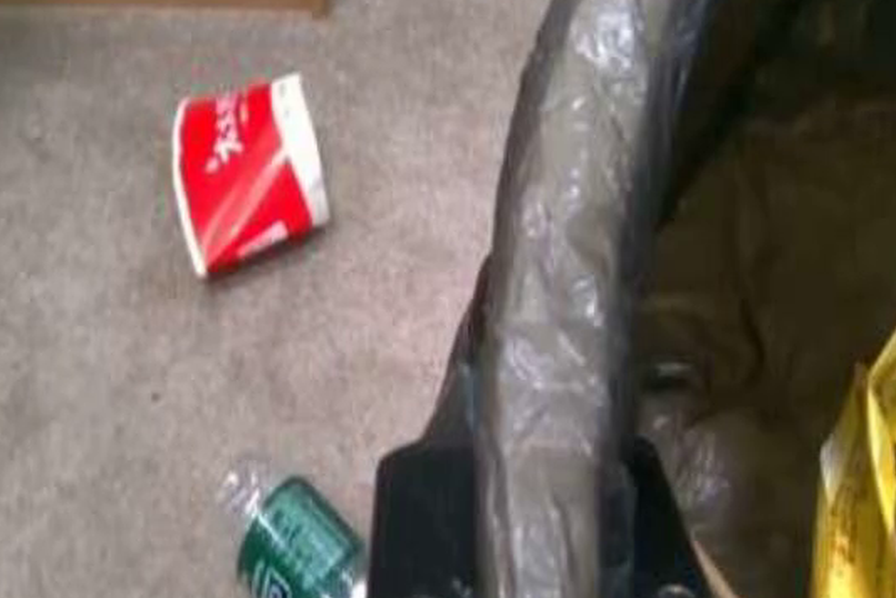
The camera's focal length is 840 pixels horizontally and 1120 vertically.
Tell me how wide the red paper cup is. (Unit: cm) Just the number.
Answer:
11.0
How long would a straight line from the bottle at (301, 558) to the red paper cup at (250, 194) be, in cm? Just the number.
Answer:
25.3
